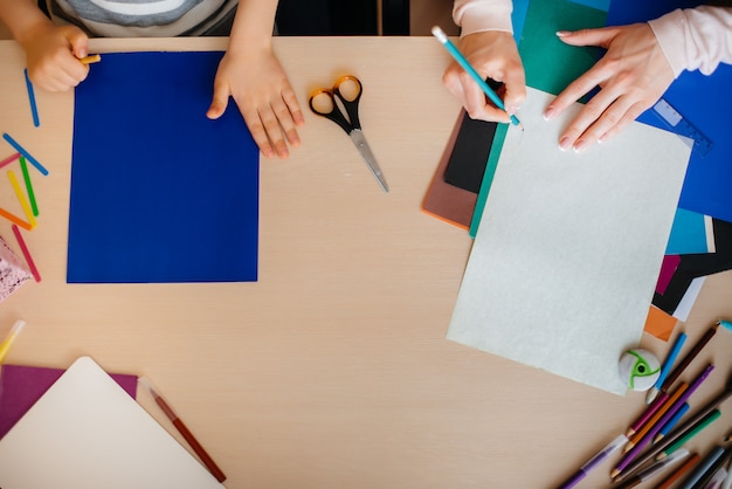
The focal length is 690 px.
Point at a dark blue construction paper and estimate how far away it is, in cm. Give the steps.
Location: (160, 176)
Endpoints: (139, 54), (177, 281)
Span in pixels = sqrt((177 - 139)^2 + (281 - 54)^2) = 230 px
Real span ≈ 26.4 cm
Depth = focal length * real span / span in pixels = 690 * 26.4 / 230 = 79.2 cm
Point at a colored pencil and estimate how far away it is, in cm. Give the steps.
Location: (660, 424)
Endpoints: (613, 477), (712, 364)
Span in pixels = sqrt((712 - 613)^2 + (477 - 364)^2) = 150 px
Real span ≈ 16.7 cm
Depth = focal length * real span / span in pixels = 690 * 16.7 / 150 = 76.8 cm
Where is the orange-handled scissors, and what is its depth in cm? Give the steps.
Location: (350, 123)
Endpoints: (332, 88), (387, 191)
Span in pixels = sqrt((387 - 332)^2 + (191 - 88)^2) = 117 px
Real span ≈ 13.6 cm
Depth = focal length * real span / span in pixels = 690 * 13.6 / 117 = 80.2 cm
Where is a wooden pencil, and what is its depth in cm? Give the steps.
Location: (689, 357)
Endpoints: (661, 390), (718, 323)
Span in pixels = sqrt((718 - 661)^2 + (390 - 323)^2) = 88 px
Real span ≈ 9.9 cm
Depth = focal length * real span / span in pixels = 690 * 9.9 / 88 = 77.6 cm
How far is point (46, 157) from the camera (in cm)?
79.7
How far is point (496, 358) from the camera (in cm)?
76.5
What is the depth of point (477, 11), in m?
0.802
